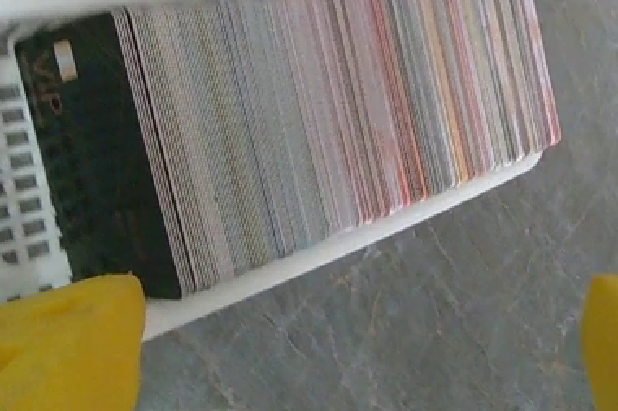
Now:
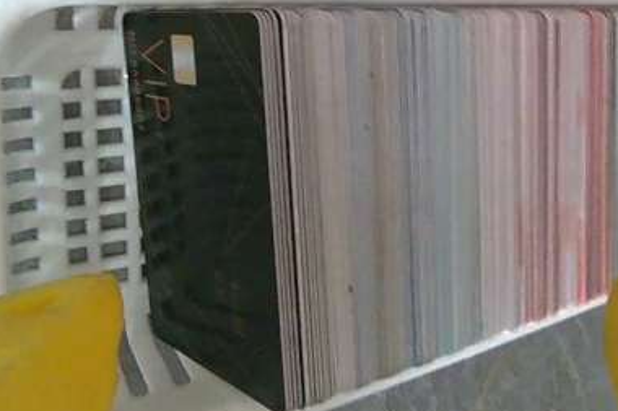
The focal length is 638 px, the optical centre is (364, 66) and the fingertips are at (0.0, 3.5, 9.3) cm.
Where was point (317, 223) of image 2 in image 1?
[181, 154]
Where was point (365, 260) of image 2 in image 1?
[223, 178]
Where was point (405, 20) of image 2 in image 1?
[223, 6]
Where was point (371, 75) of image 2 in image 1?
[204, 48]
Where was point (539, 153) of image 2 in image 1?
[347, 93]
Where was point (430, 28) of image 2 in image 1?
[242, 10]
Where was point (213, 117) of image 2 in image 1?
[94, 100]
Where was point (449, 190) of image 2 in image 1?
[280, 125]
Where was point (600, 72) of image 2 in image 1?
[385, 30]
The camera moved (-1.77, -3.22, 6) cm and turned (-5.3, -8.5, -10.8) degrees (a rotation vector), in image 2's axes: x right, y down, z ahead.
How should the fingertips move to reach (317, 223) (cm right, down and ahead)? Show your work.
Same point in image 1: (181, 154)
Lens distortion: small
Without the rotation = (181, 154) rotated by (5.3, 8.5, 10.8) degrees = (273, 67)
Parallax in y = 67 − 223 = -156 px
Pixels from centre = 67 − 66 = 1 px
Depth = (focal length × move down − pixels from centre × move ahead) / parallax = (638 × (-3.22) − 1 × 6) / (-156) = (-2054.36 − 6) / (-156) = -2060.36 / (-156) = 13.2 cm
Right of the camera = (x − centre x) × depth / focal length = (317 − 364) × 13.2 / 638 = -1.0 cm
Down from the camera = (y − centre y) × depth / focal length = (223 − 66) × 13.2 / 638 = 3.2 cm
From the fingertips = (right, down, depth) − fingertips = (-1.0, 3.2, 13.2) − (0.0, 3.5, 9.3) = (-1.0, -0.3, 3.9) cm
Between the fingers? no
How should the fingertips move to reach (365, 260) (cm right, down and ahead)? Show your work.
Same point in image 1: (223, 178)
Lens distortion: small
Without the rotation = (223, 178) rotated by (5.3, 8.5, 10.8) degrees = (308, 98)
Parallax in y = 98 − 260 = -162 px
Pixels from centre = 98 − 66 = 32 px
Depth = (focal length × move down − pixels from centre × move ahead) / parallax = (638 × (-3.22) − 32 × 6) / (-162) = (-2054.36 − 192) / (-162) = -2246.36 / (-162) = 13.9 cm
Right of the camera = (x − centre x) × depth / focal length = (365 − 364) × 13.9 / 638 = 0.0 cm
Down from the camera = (y − centre y) × depth / focal length = (260 − 66) × 13.9 / 638 = 4.2 cm
From the fingertips = (right, down, depth) − fingertips = (0.0, 4.2, 13.9) − (0.0, 3.5, 9.3) = (0.0, 0.7, 4.6) cm
Between the fingers? no
